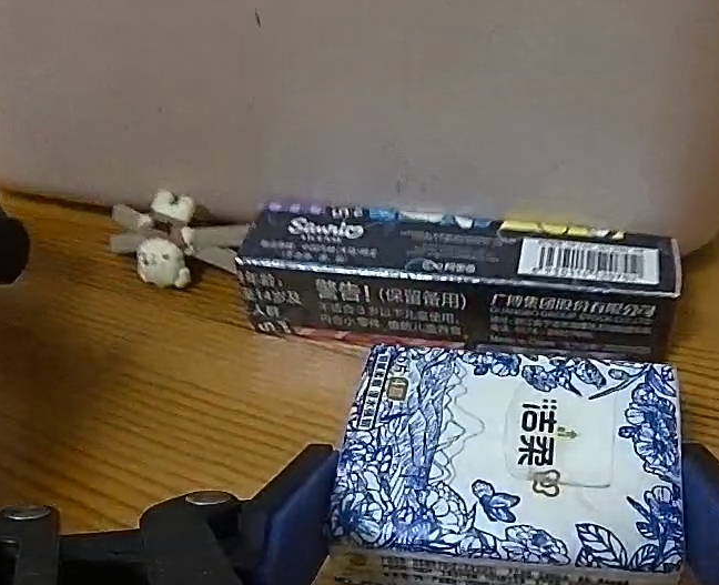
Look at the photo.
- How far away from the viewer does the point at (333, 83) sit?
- It's roughly 0.194 metres from the lens.
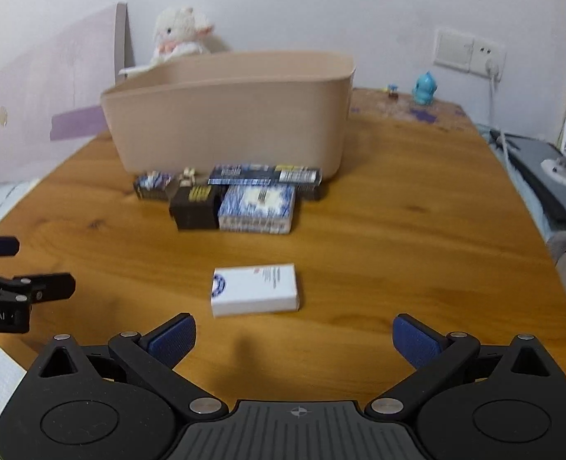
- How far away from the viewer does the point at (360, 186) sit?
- It's roughly 0.329 metres from the lens.
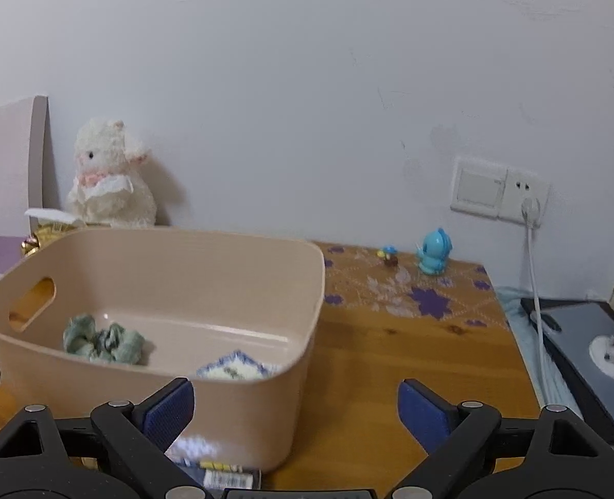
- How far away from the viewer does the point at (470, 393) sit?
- It's roughly 0.349 metres from the lens.
